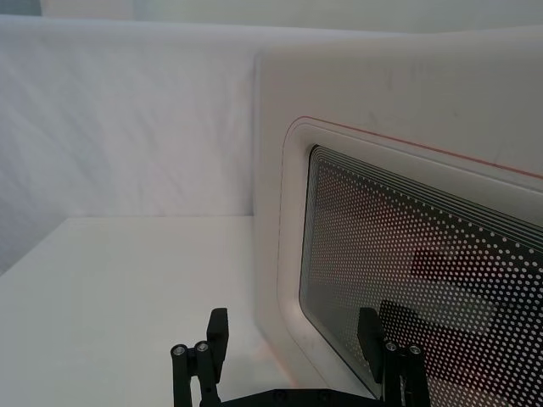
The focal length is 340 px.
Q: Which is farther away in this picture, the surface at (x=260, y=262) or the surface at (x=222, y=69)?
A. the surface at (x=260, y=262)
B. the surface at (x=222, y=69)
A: B. the surface at (x=222, y=69)
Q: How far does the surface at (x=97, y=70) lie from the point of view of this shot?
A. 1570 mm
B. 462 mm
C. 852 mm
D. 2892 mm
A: B. 462 mm
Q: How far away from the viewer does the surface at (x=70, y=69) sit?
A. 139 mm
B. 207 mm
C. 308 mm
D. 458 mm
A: D. 458 mm
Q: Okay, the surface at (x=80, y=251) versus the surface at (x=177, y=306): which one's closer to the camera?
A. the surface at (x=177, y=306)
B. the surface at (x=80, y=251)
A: A. the surface at (x=177, y=306)
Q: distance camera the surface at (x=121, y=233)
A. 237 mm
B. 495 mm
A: B. 495 mm
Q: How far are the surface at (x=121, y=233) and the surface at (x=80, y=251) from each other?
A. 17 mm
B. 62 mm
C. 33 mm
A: B. 62 mm
